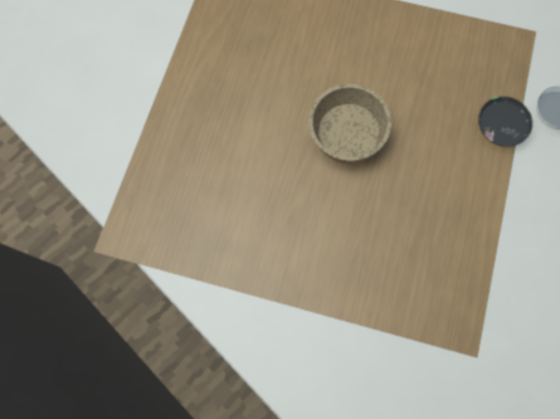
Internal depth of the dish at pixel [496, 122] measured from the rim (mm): 8 mm
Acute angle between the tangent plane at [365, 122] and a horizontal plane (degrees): 0 degrees
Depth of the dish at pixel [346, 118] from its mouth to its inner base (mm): 32 mm
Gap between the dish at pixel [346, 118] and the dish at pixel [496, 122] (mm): 110 mm
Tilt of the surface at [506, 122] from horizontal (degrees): 0 degrees
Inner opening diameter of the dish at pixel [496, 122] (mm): 62 mm
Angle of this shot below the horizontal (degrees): 74 degrees
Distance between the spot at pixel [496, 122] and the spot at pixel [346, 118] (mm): 182 mm
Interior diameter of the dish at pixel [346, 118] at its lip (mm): 87 mm
